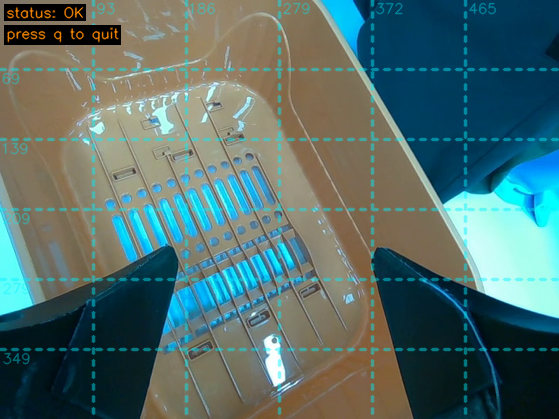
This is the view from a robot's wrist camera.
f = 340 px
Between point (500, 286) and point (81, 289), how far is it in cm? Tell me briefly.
Somewhere around 52.8 cm.
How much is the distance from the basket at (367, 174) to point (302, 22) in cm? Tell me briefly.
Looks like 15.5 cm.
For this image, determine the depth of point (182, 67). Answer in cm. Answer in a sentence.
It's 37.1 cm away.
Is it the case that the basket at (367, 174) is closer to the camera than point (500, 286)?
yes
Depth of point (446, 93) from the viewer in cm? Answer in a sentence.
The depth is 36.8 cm.
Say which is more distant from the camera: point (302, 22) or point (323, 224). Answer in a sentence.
The more distant is point (323, 224).
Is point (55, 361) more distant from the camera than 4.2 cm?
yes
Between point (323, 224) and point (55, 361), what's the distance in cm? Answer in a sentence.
The distance is about 33.9 cm.
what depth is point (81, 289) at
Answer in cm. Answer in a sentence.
The depth is 9.6 cm.
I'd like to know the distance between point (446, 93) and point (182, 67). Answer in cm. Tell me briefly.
Roughly 28.9 cm.
